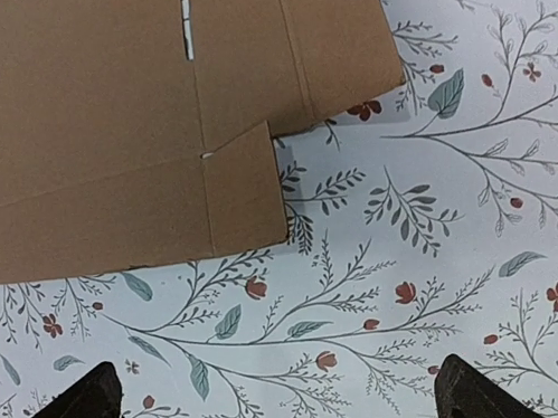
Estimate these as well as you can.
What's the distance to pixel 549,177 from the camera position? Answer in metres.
0.182 m
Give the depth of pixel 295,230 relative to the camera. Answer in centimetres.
20.4 cm
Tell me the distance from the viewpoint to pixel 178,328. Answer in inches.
8.4 in
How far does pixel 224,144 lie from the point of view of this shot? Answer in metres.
0.208 m
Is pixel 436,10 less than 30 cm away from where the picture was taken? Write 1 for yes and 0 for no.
1
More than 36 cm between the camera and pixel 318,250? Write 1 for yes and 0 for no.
0
